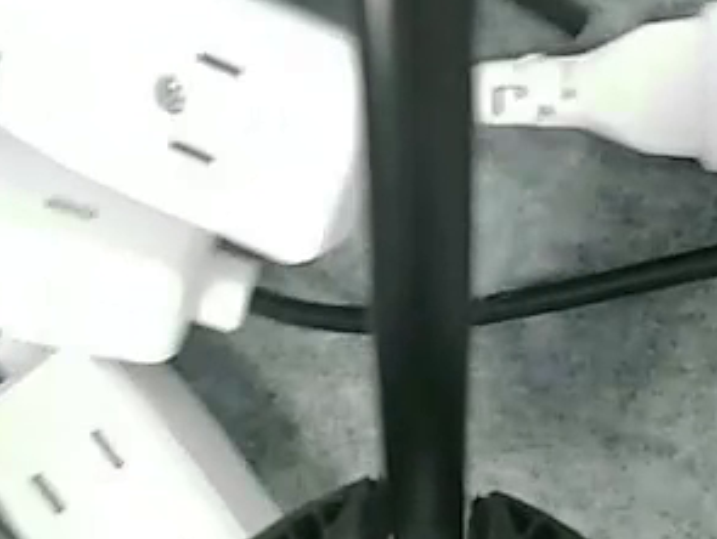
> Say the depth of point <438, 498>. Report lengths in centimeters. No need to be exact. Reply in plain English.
The distance from the camera to point <438, 498> is 11 centimeters.
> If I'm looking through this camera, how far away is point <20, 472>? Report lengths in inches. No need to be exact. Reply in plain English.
The distance from the camera to point <20, 472> is 7 inches.
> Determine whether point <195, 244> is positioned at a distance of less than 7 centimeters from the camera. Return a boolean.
False
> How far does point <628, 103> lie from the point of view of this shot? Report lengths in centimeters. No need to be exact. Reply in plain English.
The depth of point <628, 103> is 16 centimeters.
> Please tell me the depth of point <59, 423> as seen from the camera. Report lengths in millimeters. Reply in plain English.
Relative to the camera, point <59, 423> sits at a depth of 170 millimeters.
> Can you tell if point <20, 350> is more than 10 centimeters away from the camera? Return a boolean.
True
